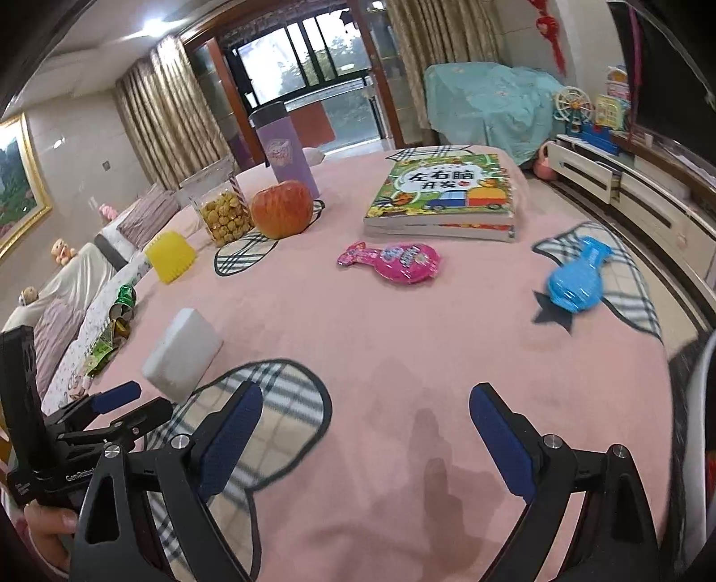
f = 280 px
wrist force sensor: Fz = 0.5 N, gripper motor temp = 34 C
(1) Estimate the camera's range to the spot at x=167, y=362. I need it in centimeters. Number only.
Solution: 18.3
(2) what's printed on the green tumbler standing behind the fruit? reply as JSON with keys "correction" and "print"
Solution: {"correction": "the tumbler is purple, not green", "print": "a small light-coloured logo"}
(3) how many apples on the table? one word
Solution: One
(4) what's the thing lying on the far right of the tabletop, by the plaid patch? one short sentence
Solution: It's a shiny blue packet with a pinched, flared end.
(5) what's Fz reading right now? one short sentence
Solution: Fz is reading 0.5 N.
(6) The spot at x=387, y=439 closer than the spot at x=492, y=464?
Solution: No
(7) between the spot at x=343, y=358 and the pink wrapper at pixel x=394, y=262 which is further from camera
Solution: pink wrapper at pixel x=394, y=262
